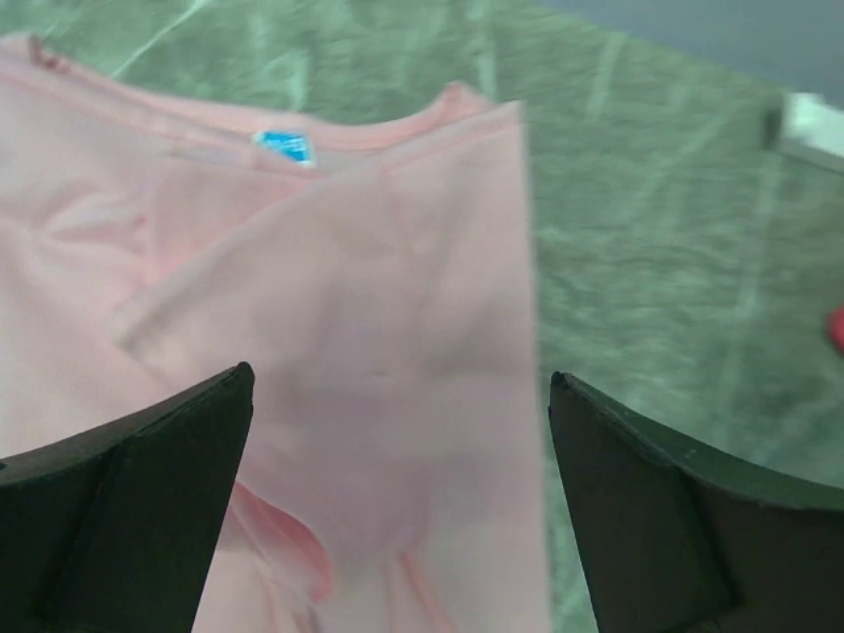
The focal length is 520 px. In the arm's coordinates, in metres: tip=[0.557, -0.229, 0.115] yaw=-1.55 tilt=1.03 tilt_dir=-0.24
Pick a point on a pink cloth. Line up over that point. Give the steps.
Pink cloth: at (172, 251)
Where the gripper would land: (329, 376)
Offset right in the image ≈ -0.067 m
Offset up in the image ≈ 0.051 m
Image right, in the arm's axes = (cos(yaw), sin(yaw)) = (cos(-1.55), sin(-1.55)) = (0.021, -1.000)
Image up, in the arm's axes = (-sin(yaw), cos(yaw)) = (1.000, 0.021)
Move = offset right × image right + offset up × image up = -0.067 × (0.021, -1.000) + 0.051 × (1.000, 0.021) = (0.050, 0.068) m
New position = tip + move = (0.557, -0.229) + (0.050, 0.068) = (0.607, -0.161) m
Distance to move = √(0.050² + 0.068²) = 0.084 m
Lined up to begin with (within 0.02 m)? 0.084 ≥ 0.02, so no
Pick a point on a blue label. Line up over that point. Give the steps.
Blue label: at (292, 144)
Where the gripper would land: (329, 376)
Offset right in the image ≈ -0.021 m
Offset up in the image ≈ 0.104 m
Image right, in the arm's axes = (cos(yaw), sin(yaw)) = (cos(-1.55), sin(-1.55)) = (0.021, -1.000)
Image up, in the arm's axes = (-sin(yaw), cos(yaw)) = (1.000, 0.021)
Move = offset right × image right + offset up × image up = -0.021 × (0.021, -1.000) + 0.104 × (1.000, 0.021) = (0.104, 0.023) m
New position = tip + move = (0.557, -0.229) + (0.104, 0.023) = (0.661, -0.206) m
Distance to move = √(0.104² + 0.023²) = 0.107 m
Lined up to begin with (within 0.02 m)? 0.107 ≥ 0.02, so no
